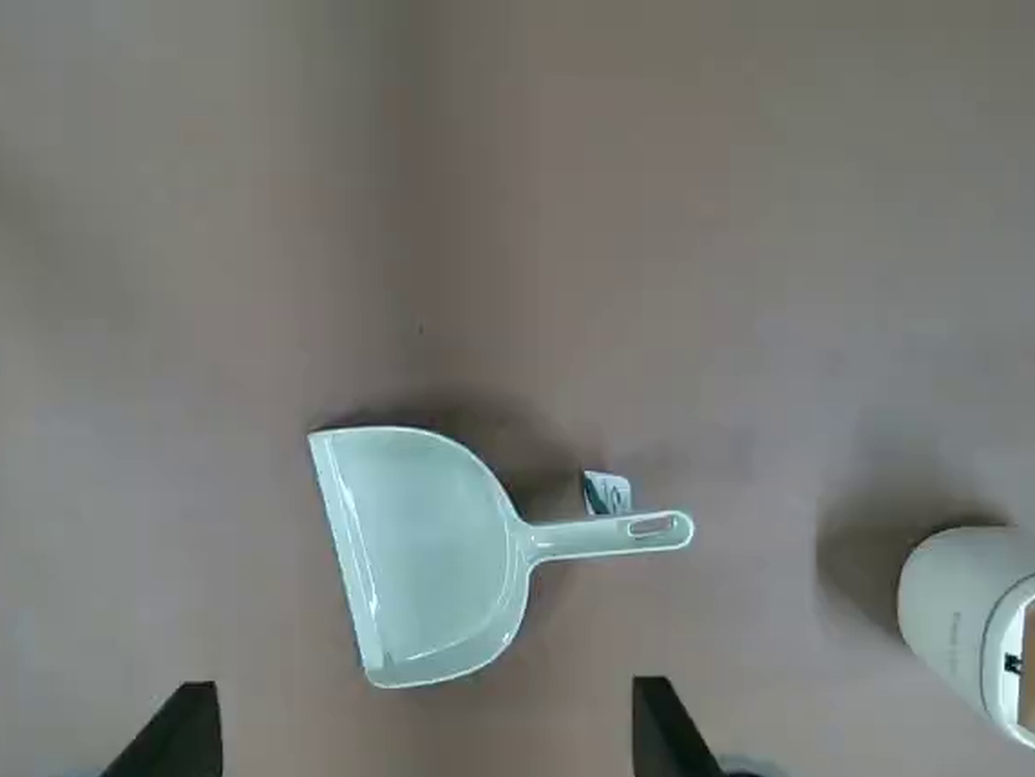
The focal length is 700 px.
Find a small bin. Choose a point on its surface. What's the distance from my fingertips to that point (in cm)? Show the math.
Where the fingertips would meet: pixel (432, 683), depth: about 15.6 cm
Small bin: pixel (976, 627), depth: about 48.6 cm
Ahead = object depth - fingertip depth = 48.6 - 15.6 = 33.0 cm
Right of the fingertips: about 36.2 cm
Down from the fingertips: about 7.8 cm
Straight-line distance = sqrt(ahead^2 + right^2 + down^2) = sqrt(33.0^2 + 36.2^2 + 7.8^2) = 49.6 cm
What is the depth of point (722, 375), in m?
0.577
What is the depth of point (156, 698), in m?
0.651
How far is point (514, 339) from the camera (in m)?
0.583
